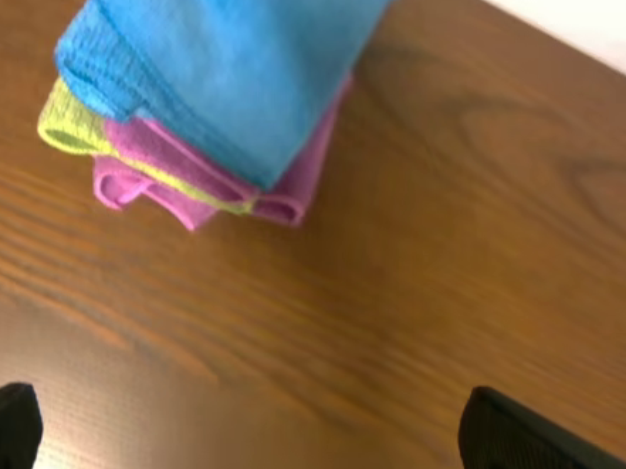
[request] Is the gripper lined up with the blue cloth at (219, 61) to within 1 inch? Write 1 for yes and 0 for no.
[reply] 0
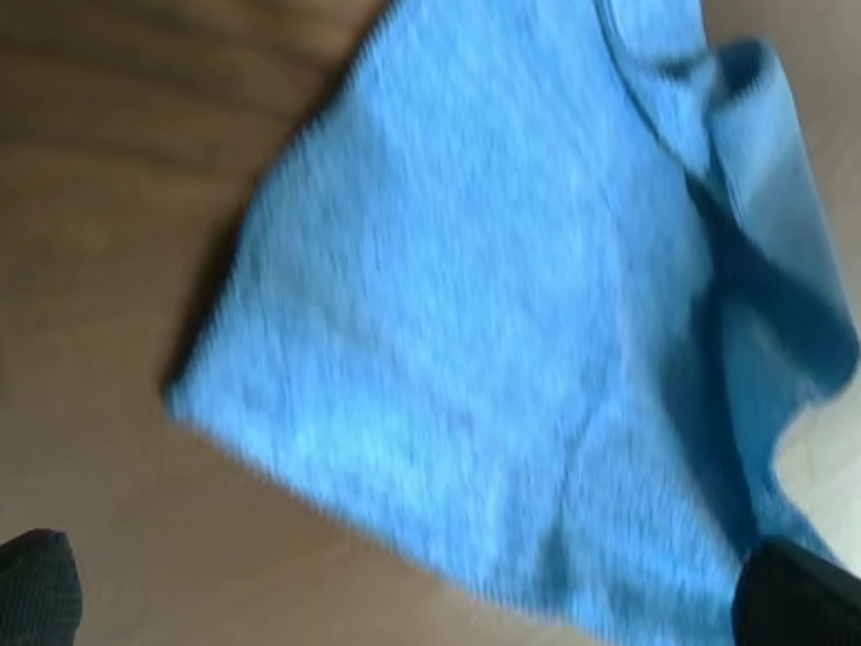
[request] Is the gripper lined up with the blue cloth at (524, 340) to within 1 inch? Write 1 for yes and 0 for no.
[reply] 0
